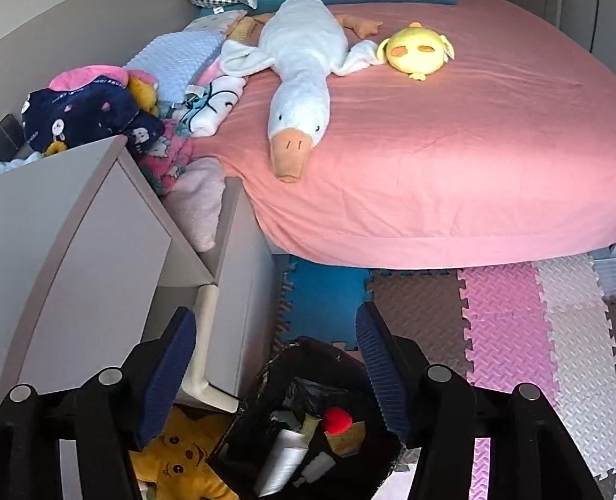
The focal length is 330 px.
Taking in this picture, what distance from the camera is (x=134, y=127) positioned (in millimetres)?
523

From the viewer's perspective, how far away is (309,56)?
730 mm

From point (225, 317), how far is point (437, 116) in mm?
635

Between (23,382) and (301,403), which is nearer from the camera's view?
(23,382)

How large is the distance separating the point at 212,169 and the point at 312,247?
1.099 ft

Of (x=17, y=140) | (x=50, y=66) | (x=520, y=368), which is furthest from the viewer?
(x=520, y=368)

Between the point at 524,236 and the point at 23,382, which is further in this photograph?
the point at 524,236

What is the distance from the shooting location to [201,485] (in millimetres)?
622

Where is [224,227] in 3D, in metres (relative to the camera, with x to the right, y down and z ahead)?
(-0.164, -0.043, 0.631)

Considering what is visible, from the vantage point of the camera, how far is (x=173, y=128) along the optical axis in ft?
2.10

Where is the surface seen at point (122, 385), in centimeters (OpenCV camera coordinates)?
(-4.5, 3.5, 6.8)

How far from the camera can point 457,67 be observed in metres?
0.80

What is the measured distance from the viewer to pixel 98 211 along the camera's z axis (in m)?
0.28

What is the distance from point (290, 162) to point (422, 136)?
0.29 metres

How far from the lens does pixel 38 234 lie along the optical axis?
230 millimetres

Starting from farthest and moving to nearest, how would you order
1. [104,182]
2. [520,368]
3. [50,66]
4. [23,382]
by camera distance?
1. [520,368]
2. [50,66]
3. [104,182]
4. [23,382]

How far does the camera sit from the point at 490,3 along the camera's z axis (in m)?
1.25

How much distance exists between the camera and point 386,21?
1.05 meters

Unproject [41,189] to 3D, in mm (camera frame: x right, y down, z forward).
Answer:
(-299, -64, 274)

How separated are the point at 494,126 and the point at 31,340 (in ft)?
2.87

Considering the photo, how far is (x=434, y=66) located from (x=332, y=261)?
0.63 m

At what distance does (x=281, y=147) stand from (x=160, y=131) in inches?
9.78

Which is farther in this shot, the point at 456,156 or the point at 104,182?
the point at 456,156
